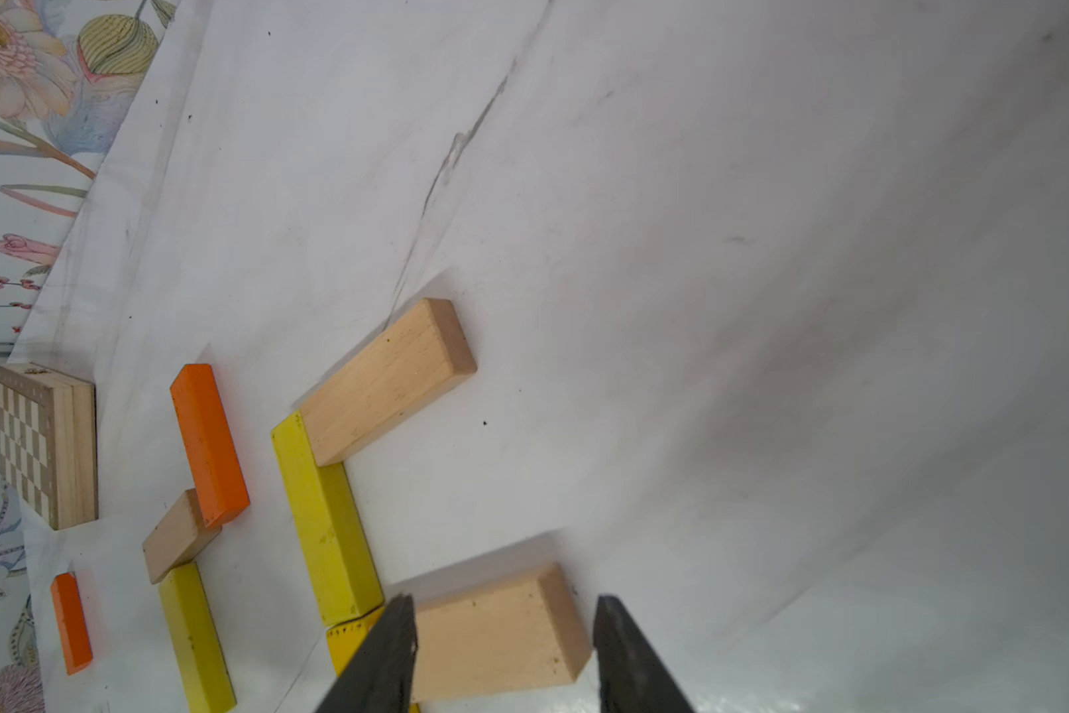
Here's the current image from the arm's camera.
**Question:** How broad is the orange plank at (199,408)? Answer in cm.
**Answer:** About 2.9 cm.

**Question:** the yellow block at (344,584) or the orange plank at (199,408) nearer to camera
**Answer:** The yellow block.

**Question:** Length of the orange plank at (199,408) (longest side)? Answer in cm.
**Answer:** About 9.0 cm.

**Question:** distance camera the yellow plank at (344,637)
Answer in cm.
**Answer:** About 18.7 cm.

